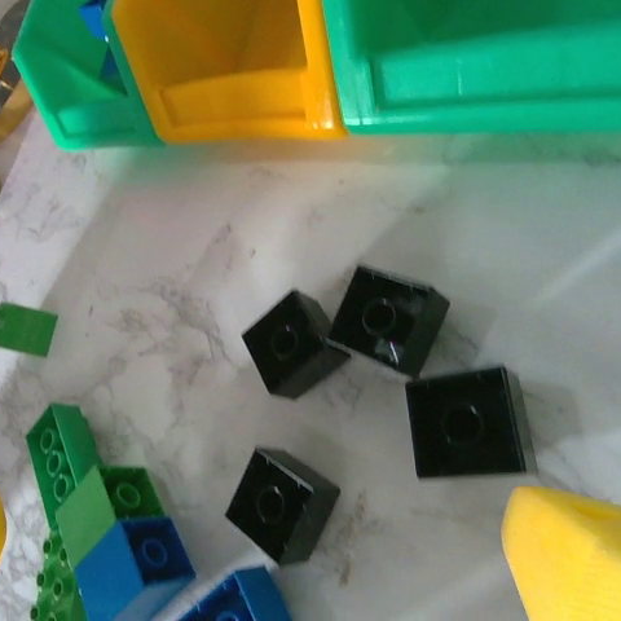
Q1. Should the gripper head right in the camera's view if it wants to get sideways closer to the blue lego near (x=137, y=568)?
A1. no

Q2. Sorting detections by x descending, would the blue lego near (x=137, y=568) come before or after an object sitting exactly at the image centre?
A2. after

